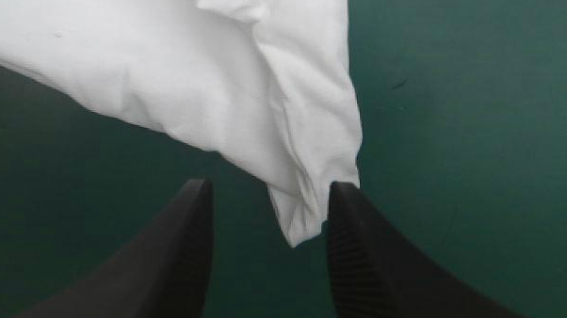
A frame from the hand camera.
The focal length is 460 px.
The cloth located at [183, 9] sideways from the fingers: how far? Roughly is fine.
Answer:
Left 39 millimetres
The cloth is how far from the camera? Roughly is fine.
Answer:
212 millimetres
In the gripper frame, what's the up/down move from the current aim to the cloth? Roughly is fine.
Answer:
Up 33 millimetres
